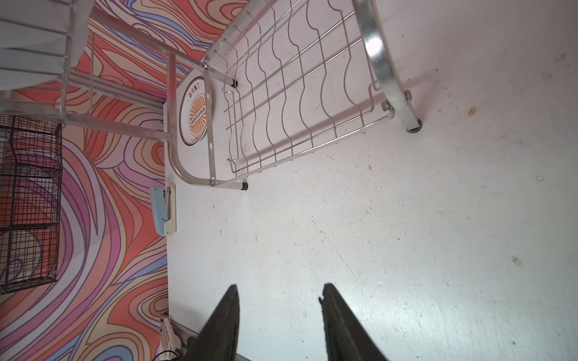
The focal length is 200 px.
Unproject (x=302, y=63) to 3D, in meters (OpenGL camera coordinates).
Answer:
(0.043, 0.186, -0.344)

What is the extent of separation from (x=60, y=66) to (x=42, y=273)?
2.033ft

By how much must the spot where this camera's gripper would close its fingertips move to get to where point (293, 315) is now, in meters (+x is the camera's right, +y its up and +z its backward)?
(0.027, -0.160, -0.242)

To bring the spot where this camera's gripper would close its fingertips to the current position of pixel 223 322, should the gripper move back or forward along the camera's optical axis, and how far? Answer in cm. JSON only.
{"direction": "back", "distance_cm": 2.4}

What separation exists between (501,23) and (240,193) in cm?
42.4

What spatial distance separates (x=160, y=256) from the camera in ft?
2.366

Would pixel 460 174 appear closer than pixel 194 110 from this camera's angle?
Yes

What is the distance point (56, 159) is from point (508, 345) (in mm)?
915

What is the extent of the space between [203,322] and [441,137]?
604 millimetres

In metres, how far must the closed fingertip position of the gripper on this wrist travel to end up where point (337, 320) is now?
0.033

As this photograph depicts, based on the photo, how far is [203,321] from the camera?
50.9 centimetres

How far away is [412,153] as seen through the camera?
237mm

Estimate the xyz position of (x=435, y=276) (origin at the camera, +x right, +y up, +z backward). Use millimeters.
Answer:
(171, -98, -218)

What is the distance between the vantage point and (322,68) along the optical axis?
1.046ft

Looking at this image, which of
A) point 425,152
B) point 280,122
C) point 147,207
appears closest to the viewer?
point 425,152

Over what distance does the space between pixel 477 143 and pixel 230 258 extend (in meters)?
0.443

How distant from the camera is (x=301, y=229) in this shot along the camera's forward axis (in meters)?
0.333

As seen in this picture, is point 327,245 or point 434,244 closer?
point 434,244

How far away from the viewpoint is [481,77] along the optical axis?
0.203m

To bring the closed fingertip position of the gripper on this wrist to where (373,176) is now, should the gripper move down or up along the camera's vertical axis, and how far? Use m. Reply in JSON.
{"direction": "up", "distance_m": 0.054}

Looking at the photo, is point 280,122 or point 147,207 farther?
point 147,207

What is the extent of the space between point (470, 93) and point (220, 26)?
0.576 metres

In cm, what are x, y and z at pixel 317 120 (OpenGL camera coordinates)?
(6.3, 8.8, -32.3)

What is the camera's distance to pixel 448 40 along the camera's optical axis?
22.1 cm

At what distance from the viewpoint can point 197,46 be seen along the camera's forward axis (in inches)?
23.70

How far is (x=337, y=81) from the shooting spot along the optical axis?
303mm

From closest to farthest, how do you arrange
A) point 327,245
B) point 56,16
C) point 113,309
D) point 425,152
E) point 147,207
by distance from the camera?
point 56,16
point 425,152
point 327,245
point 113,309
point 147,207
